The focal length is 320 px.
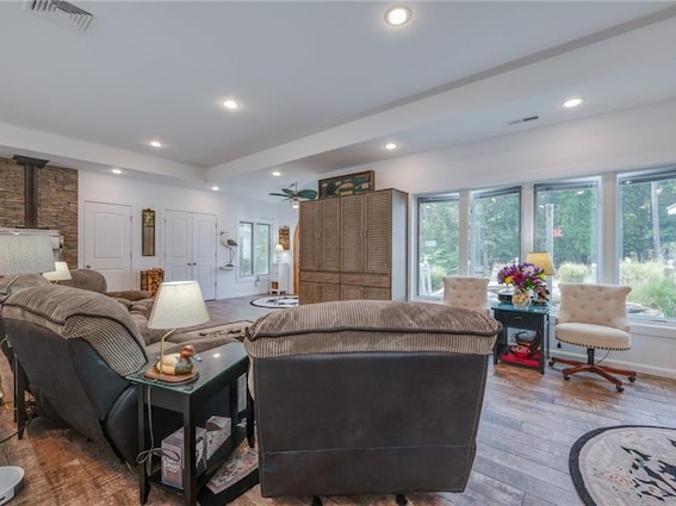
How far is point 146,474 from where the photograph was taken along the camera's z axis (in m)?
1.56

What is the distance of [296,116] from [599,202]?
3690mm

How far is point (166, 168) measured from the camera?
599cm

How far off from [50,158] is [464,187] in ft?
20.3

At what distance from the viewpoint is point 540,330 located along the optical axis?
334cm

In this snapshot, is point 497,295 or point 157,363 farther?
point 497,295

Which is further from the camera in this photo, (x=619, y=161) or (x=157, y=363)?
(x=619, y=161)

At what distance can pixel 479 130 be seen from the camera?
3792 millimetres

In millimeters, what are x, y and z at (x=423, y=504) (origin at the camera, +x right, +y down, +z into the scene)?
(419, 1230, 1553)

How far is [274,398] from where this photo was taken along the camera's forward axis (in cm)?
123

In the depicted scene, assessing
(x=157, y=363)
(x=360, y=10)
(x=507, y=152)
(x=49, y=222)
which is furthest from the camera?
(x=49, y=222)

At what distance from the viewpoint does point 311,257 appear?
5.17 m

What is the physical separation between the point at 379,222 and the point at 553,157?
2163mm

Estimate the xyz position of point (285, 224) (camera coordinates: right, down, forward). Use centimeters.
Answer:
(-157, -85, 944)

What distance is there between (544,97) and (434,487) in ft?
10.8

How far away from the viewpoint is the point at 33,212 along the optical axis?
5.08m

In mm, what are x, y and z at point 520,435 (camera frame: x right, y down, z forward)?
(1256, 1258, 2193)

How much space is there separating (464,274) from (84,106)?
523cm

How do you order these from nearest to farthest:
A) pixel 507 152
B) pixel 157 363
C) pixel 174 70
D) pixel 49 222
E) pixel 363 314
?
pixel 363 314, pixel 157 363, pixel 174 70, pixel 507 152, pixel 49 222

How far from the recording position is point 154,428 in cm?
167

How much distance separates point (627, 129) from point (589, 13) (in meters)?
1.60

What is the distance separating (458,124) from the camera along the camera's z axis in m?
3.59

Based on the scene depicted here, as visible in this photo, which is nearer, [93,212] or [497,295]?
[497,295]
